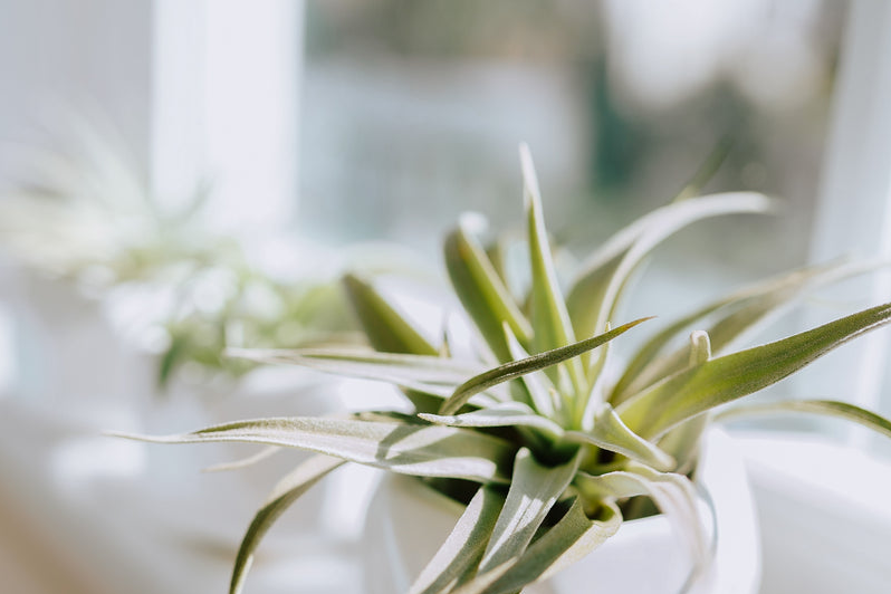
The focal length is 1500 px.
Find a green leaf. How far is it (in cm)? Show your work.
Location: (372, 444)
Edge pixels: (133, 438), (514, 456)
Apparent span = sqrt((514 - 133)**2 + (456 - 438)**2) = 381 px
True span ~ 8.4 cm
Distance = focal length * true span / apparent span = 1500 * 8.4 / 381 = 33.1 cm
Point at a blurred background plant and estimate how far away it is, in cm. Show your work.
Location: (154, 256)
Edge pixels: (12, 172), (342, 338)
Apparent span = sqrt((342 - 12)**2 + (338 - 172)**2) = 369 px
True span ~ 14.0 cm
Distance = focal length * true span / apparent span = 1500 * 14.0 / 369 = 56.9 cm
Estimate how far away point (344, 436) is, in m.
0.33
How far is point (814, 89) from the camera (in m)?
0.46
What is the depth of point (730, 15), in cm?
49.6
